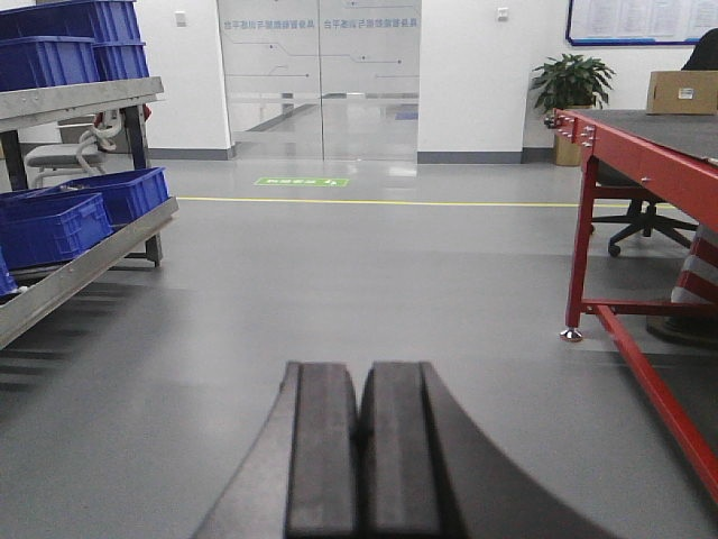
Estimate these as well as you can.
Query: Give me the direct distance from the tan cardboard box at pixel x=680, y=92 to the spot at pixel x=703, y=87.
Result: Going straight from the tan cardboard box at pixel x=680, y=92 to the spot at pixel x=703, y=87 covers 0.08 m.
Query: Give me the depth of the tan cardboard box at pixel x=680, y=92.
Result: The estimated depth of the tan cardboard box at pixel x=680, y=92 from the camera is 2.04 m.
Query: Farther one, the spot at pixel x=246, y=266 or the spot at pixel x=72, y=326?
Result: Ranking the spot at pixel x=246, y=266 and the spot at pixel x=72, y=326 by depth, the farther comes out as the spot at pixel x=246, y=266.
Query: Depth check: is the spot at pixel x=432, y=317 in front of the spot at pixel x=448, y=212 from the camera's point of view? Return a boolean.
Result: true
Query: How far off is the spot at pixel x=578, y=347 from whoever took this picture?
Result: Measured from the camera, the spot at pixel x=578, y=347 is 1.96 m away.
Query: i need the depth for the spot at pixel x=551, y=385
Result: From where the picture was taken, the spot at pixel x=551, y=385 is about 1.75 m away.
